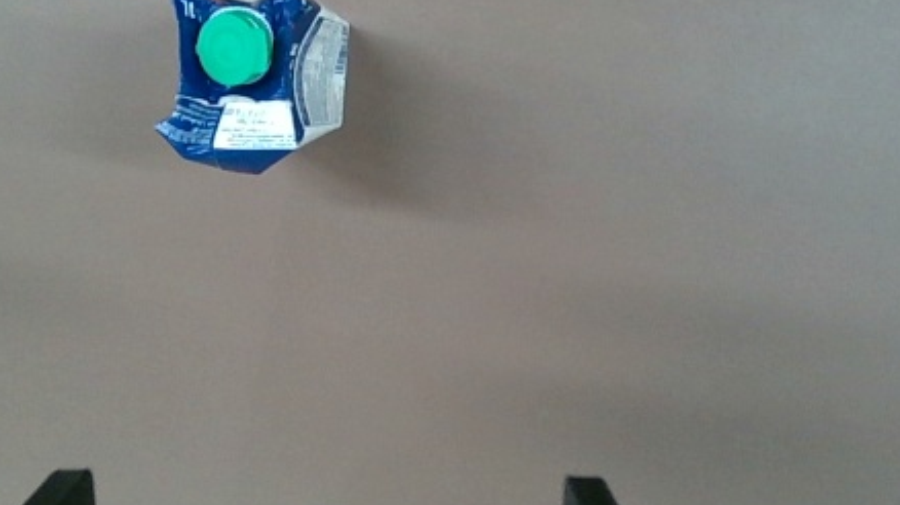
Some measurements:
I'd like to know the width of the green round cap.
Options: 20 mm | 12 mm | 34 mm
34 mm
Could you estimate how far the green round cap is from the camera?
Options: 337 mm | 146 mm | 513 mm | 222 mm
337 mm
